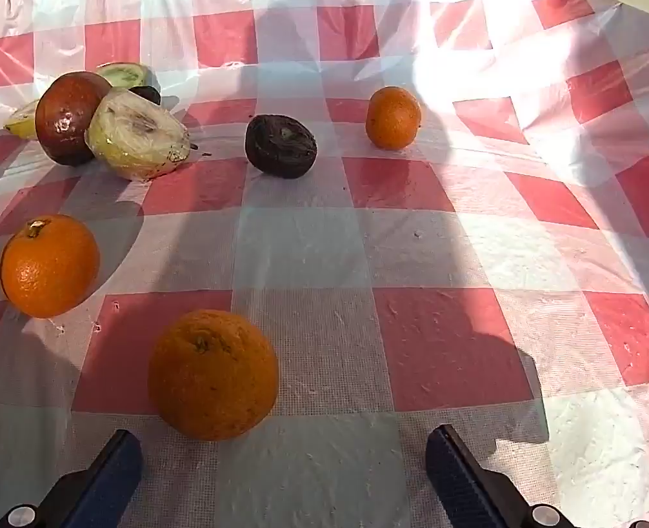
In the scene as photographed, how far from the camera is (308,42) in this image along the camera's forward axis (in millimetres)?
332

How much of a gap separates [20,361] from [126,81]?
26.6cm

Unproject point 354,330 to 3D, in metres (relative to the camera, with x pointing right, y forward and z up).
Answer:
(0.011, 0.147, -0.024)

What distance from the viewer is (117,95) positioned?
0.660 ft

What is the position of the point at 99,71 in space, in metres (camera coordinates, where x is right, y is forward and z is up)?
(-0.196, 0.292, 0.187)

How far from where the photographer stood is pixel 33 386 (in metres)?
0.117

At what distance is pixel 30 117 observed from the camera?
25.8cm

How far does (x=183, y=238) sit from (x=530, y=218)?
19.3 centimetres

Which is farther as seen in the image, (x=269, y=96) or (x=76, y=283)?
(x=269, y=96)

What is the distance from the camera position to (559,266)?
0.186 m

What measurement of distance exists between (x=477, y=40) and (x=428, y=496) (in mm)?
373

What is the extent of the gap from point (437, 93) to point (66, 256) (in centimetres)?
32.3

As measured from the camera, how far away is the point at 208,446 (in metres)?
0.109

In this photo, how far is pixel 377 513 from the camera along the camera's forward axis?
0.098m

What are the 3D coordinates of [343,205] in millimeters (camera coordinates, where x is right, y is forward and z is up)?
(10, 204, 30)

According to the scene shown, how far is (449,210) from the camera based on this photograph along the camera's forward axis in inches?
8.25

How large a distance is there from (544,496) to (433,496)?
0.042m

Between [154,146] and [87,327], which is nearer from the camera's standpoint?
[87,327]

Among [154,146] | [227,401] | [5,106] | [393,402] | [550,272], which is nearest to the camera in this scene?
[227,401]

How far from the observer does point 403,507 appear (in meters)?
0.100

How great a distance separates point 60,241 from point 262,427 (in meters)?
0.105

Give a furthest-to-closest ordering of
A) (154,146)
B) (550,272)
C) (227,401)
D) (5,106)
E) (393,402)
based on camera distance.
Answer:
(5,106)
(154,146)
(550,272)
(393,402)
(227,401)

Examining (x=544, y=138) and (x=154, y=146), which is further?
(x=544, y=138)
